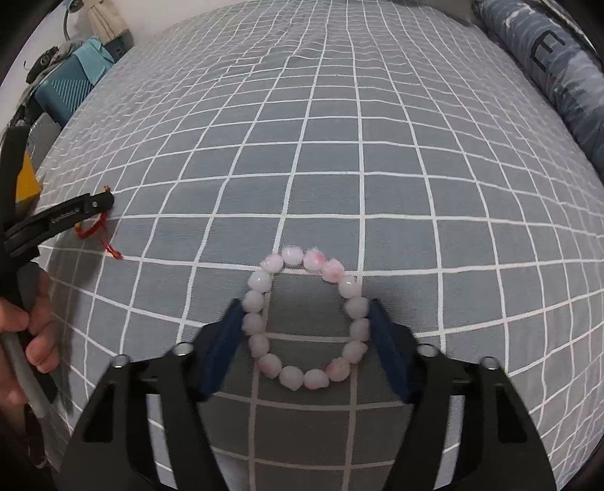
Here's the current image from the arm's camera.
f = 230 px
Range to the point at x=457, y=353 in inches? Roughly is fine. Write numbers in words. Four inches
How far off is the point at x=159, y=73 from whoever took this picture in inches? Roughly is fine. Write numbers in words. Thirteen inches
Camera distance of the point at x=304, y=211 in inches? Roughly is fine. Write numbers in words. Six inches
